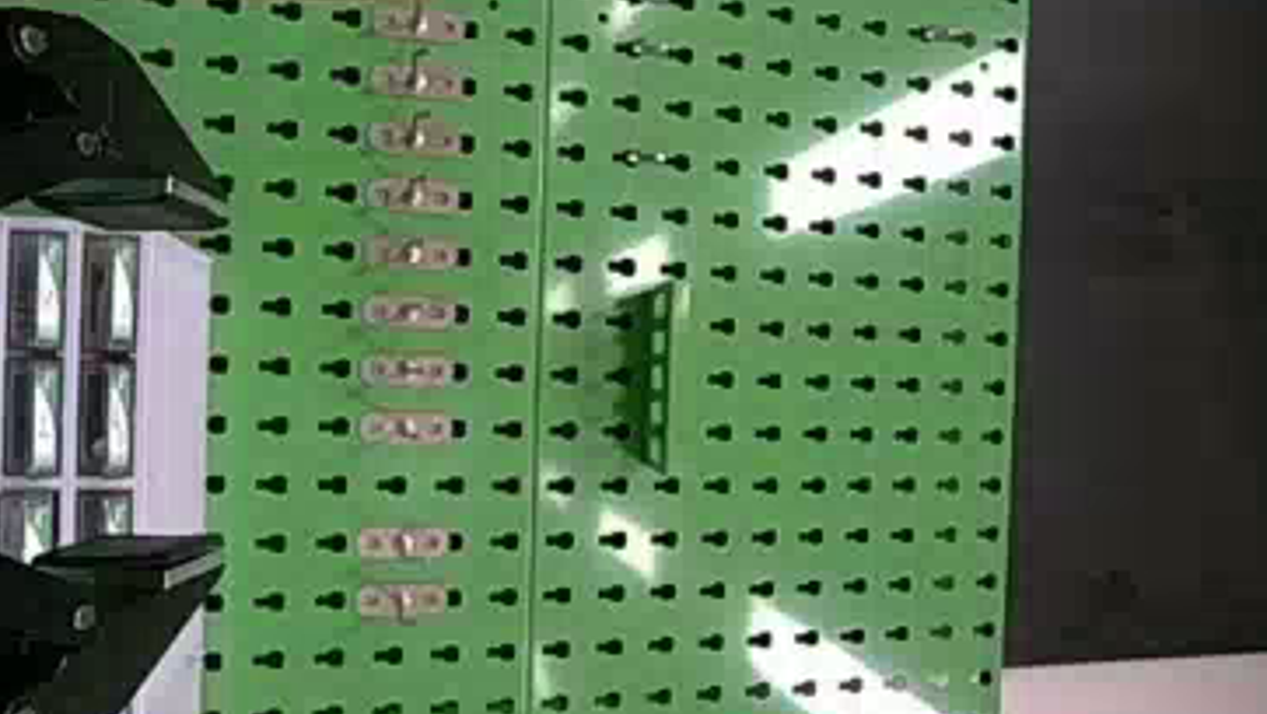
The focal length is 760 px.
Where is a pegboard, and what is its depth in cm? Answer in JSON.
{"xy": [715, 481], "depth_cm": 79.7}
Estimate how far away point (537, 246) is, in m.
0.75
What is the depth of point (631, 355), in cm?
76.5
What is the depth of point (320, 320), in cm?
71.2
